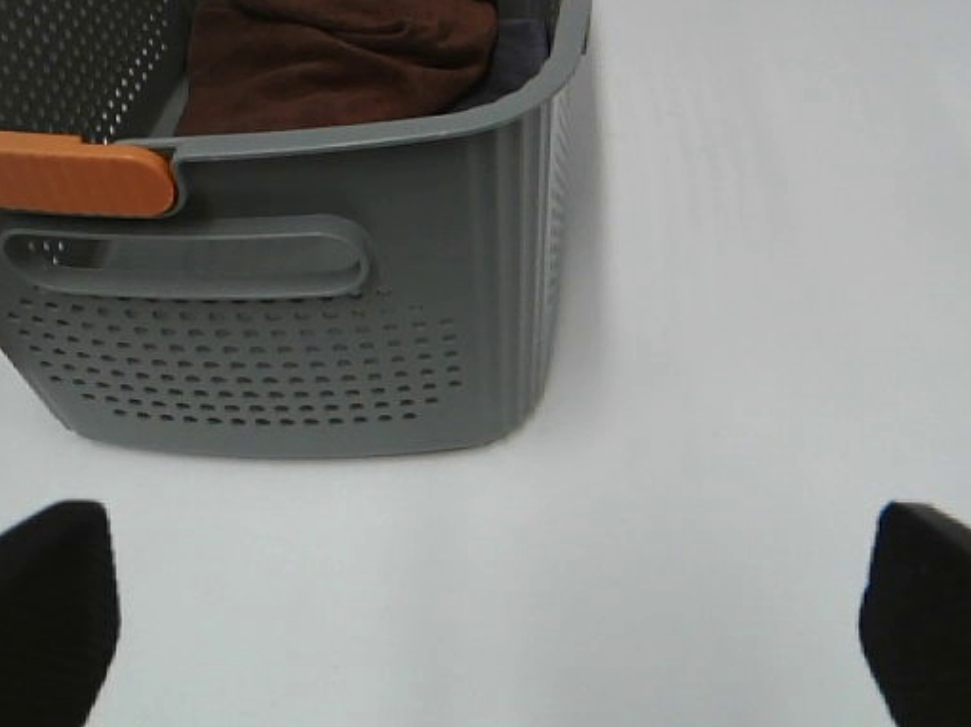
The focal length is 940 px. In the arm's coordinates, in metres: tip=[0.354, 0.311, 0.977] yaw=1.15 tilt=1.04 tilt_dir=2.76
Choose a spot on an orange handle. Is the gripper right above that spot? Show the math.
Orange handle: pixel (23, 164)
Going straight down, the gripper lands: below the picture
Error right in the picture ≈ -0.138 m
Error up in the picture ≈ 0.155 m
Picture right, in the arm's axes = (cos(yaw), sin(yaw)) = (cos(1.15), sin(1.15)) = (0.408, 0.913)
Picture up, in the arm's axes = (-sin(yaw), cos(yaw)) = (-0.913, 0.408)
Move = error right × picture right + error up × picture up = -0.138 × (0.408, 0.913) + 0.155 × (-0.913, 0.408) = (-0.198, -0.063) m
New position = tip + move = (0.354, 0.311) + (-0.198, -0.063) = (0.156, 0.248) m
Distance to move = √((-0.198)² + (-0.063)²) = 0.208 m
Lined up (within 0.02 m)? 0.208 ≥ 0.02, so no
